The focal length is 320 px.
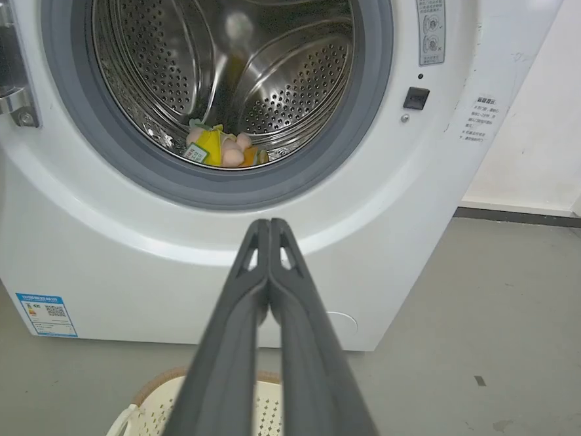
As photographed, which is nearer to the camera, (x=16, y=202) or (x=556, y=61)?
(x=16, y=202)

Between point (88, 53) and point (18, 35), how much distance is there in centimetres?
7.2

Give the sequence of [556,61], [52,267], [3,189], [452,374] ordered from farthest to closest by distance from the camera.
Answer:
[556,61]
[452,374]
[52,267]
[3,189]

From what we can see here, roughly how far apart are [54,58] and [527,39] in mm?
455

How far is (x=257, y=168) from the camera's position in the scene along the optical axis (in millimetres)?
453

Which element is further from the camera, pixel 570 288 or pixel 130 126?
pixel 570 288

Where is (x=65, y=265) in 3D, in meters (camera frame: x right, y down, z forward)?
(-0.312, 0.066, 0.426)

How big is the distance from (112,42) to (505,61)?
450mm

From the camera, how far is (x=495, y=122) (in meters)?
0.35

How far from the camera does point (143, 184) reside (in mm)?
382

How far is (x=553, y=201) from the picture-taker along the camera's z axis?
109.8cm

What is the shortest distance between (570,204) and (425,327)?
833 millimetres

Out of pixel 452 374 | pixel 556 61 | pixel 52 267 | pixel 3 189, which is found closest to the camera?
pixel 3 189

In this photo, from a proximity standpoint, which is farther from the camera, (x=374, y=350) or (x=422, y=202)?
(x=374, y=350)

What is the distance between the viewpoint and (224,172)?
0.46 m

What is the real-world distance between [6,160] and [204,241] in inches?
9.57

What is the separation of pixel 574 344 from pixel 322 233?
730mm

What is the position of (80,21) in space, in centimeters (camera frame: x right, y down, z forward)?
(-21.1, -19.7, 29.9)

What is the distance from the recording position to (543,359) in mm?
697

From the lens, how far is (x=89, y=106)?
0.32 metres

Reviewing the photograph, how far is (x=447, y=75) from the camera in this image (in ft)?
1.08

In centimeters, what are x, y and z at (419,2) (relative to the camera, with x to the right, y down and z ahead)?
(11.9, -19.9, 29.0)

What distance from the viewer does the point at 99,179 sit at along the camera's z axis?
0.38m
